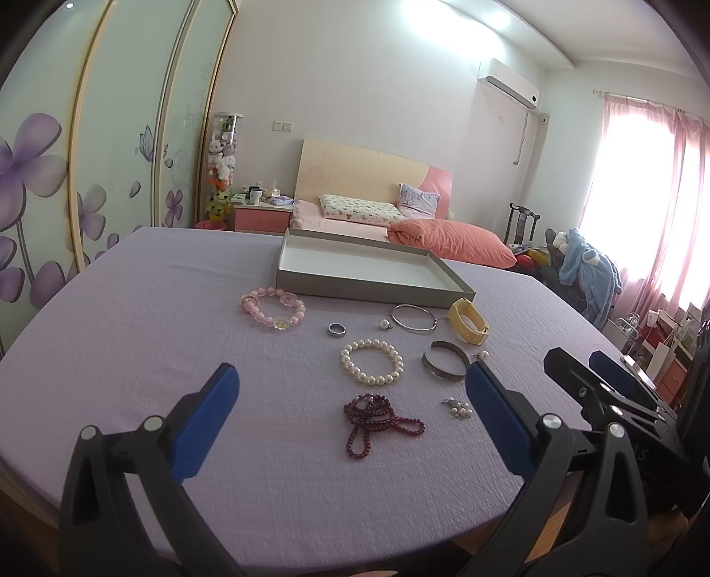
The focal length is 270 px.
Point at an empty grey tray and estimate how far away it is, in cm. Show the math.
Position in the image: (368, 266)
Edges: (278, 258), (469, 286)
Size in the image = sqrt((469 - 278)**2 + (286 - 258)**2) = 193 px
Actual size ~ 35.0 cm
Depth = focal length * actual size / size in the image = 270 * 35.0 / 193 = 49.0 cm
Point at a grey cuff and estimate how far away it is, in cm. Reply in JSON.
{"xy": [445, 366], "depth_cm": 30.5}
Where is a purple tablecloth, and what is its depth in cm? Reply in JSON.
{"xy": [133, 337], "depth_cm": 22.4}
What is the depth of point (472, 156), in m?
2.46
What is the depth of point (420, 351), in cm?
32.4
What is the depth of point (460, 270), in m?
0.65
